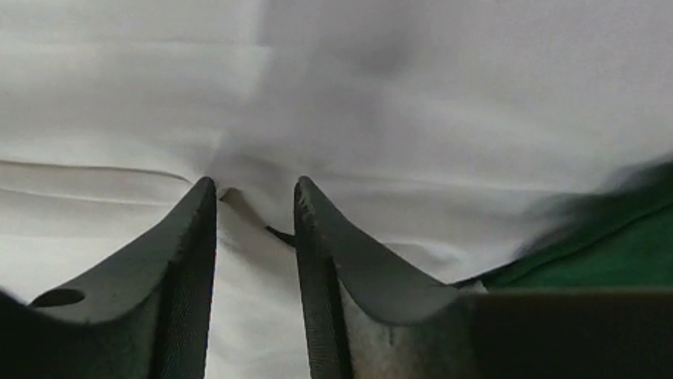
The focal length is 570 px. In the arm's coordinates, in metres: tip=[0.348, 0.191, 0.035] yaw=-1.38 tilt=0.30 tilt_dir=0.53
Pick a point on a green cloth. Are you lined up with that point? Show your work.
Green cloth: at (662, 231)
Where the gripper would land: (259, 166)
Error right in the image: about 0.109 m
Error up in the image: about -0.011 m
Image right, in the arm's axes = (cos(yaw), sin(yaw)) = (cos(-1.38), sin(-1.38)) = (0.190, -0.982)
Image up, in the arm's axes = (-sin(yaw), cos(yaw)) = (0.982, 0.190)
Move = error right * image right + error up * image up = 0.109 * (0.190, -0.982) + (-0.011) * (0.982, 0.190) = (0.010, -0.109) m
Goal = tip + move = (0.348, 0.191) + (0.010, -0.109) = (0.358, 0.082) m
Distance to move = sqrt(0.010^2 + (-0.109)^2) = 0.109 m
Lined up (within 0.02 m)? 0.109 >= 0.02, so no
